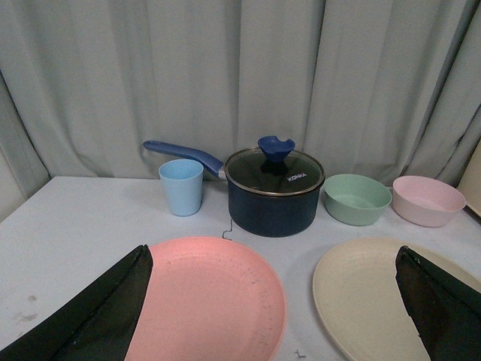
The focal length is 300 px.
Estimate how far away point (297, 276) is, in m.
0.428
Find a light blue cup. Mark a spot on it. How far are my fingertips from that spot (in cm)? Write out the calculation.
Where the fingertips would meet: pixel (266, 248), depth ≈ 10.2 cm
Light blue cup: pixel (186, 197), depth ≈ 51.5 cm
Ahead = object depth - fingertip depth = 51.5 - 10.2 = 41.3 cm
Right of the fingertips ≈ -10.2 cm
Down from the fingertips ≈ 0.0 cm
Straight-line distance = √(ahead² + right² + down²) = √(41.3² + (-10.2)² + 0.0²) = 42.5 cm
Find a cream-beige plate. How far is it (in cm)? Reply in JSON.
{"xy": [359, 304], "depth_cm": 37.8}
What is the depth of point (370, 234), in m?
0.512
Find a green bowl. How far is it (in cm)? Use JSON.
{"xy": [356, 199], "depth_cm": 59.1}
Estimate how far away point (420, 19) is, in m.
0.459
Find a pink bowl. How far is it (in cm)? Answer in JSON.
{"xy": [422, 193], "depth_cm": 59.9}
